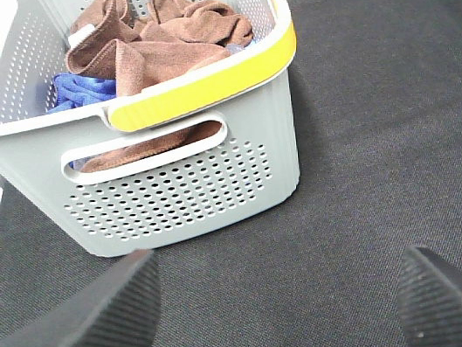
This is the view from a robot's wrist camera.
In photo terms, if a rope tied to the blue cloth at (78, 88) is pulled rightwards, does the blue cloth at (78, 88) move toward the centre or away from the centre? Toward the centre.
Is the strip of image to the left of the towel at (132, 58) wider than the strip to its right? No.
